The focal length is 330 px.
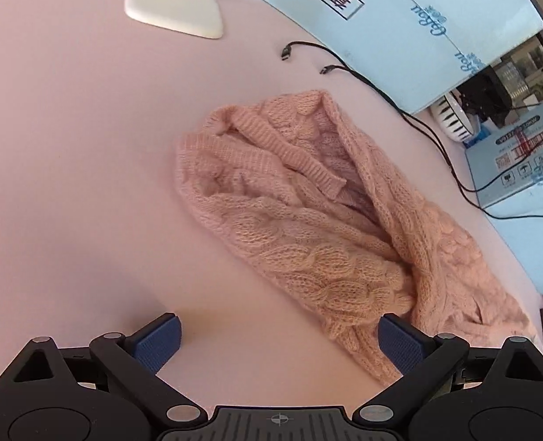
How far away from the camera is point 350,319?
19.1cm

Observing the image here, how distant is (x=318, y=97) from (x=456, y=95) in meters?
0.885

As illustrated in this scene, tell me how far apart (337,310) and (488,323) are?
0.274 meters

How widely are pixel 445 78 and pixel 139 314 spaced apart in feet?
1.497

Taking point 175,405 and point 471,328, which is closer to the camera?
point 175,405

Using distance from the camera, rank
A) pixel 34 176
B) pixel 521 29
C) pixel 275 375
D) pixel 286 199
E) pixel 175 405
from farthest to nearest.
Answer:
pixel 521 29, pixel 286 199, pixel 275 375, pixel 34 176, pixel 175 405

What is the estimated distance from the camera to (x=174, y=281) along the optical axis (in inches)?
6.37

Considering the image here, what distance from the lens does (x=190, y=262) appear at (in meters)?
0.172

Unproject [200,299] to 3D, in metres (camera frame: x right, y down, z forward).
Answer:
(-0.037, 0.041, 0.166)

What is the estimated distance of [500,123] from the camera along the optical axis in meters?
0.710

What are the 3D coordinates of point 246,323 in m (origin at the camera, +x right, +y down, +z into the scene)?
(-0.014, 0.057, 0.175)

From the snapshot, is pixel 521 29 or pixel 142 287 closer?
pixel 142 287

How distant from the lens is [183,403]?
0.063m

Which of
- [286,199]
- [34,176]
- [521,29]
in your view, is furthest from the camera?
[521,29]

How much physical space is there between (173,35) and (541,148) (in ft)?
1.950

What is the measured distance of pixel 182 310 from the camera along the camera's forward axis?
0.157m

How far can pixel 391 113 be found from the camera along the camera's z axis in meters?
0.430

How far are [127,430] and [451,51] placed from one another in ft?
1.580

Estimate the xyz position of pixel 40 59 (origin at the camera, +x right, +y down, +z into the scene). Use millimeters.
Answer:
(-154, -110, 161)

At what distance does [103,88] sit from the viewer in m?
0.182

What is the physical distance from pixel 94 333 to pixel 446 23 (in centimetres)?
47.3

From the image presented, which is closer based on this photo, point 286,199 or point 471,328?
point 286,199

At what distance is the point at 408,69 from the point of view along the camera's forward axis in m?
0.394
